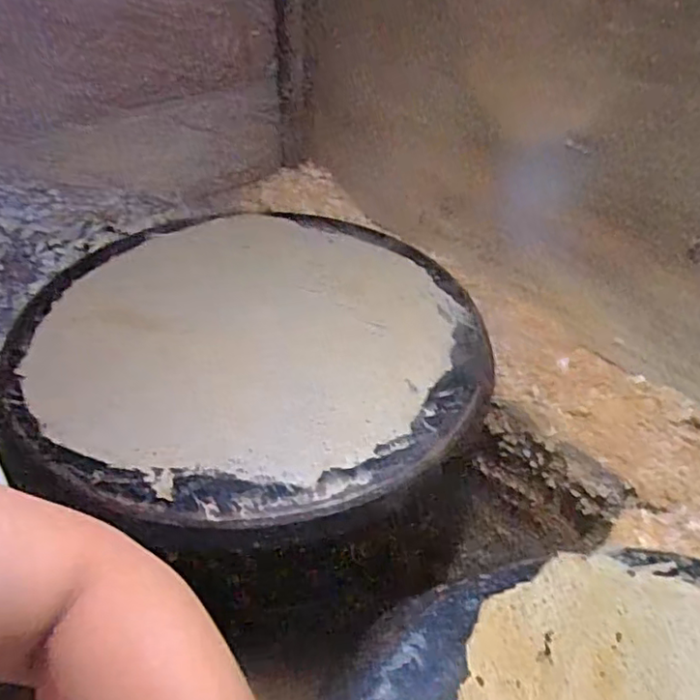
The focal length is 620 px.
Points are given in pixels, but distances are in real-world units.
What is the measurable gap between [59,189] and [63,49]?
0.806ft

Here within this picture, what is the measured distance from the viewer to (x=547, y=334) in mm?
964

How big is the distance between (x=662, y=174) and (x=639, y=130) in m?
0.065

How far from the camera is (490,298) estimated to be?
1.016 meters

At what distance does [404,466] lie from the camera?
0.666 metres

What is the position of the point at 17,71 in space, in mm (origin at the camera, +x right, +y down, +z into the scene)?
(-451, -379, 849)

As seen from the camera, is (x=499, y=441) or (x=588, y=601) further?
(x=499, y=441)

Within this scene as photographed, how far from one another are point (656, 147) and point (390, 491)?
1.824 feet

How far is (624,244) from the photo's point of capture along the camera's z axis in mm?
883

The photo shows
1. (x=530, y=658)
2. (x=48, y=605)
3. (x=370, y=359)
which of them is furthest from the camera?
(x=370, y=359)

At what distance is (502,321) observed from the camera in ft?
3.243

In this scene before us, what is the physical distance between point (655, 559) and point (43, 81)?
963 millimetres

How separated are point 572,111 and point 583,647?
68.5cm

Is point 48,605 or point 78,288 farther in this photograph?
point 78,288

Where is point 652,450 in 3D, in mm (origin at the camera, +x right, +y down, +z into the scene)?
(404, 134, 820)

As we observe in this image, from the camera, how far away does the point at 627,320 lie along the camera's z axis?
0.908 m

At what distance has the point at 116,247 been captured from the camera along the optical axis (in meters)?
0.948

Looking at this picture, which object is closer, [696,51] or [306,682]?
[306,682]

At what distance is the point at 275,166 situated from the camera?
4.029 feet

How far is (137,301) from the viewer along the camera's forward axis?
0.854 meters

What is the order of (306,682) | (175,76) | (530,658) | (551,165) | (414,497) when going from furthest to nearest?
(175,76)
(551,165)
(414,497)
(306,682)
(530,658)

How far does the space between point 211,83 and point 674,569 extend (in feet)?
3.215

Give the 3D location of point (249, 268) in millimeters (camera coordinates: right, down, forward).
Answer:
(-148, -121, 915)
